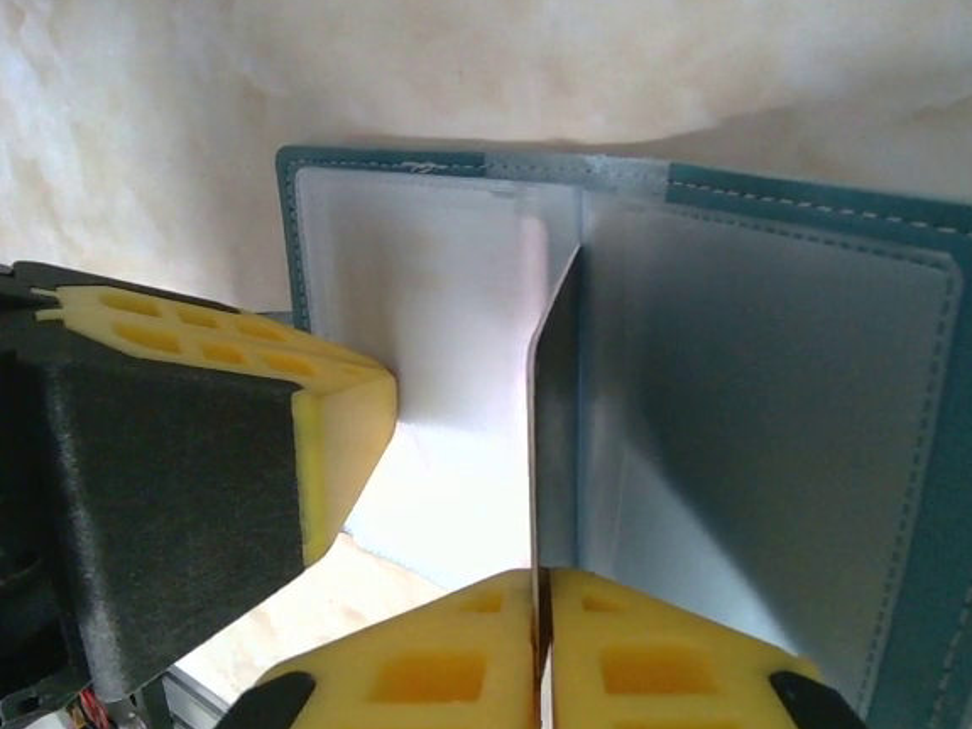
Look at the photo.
Query: Are the gripper fingertips closer than 0.7 inches to the dark credit card at (x=550, y=393)?
A. No
B. Yes
Result: A
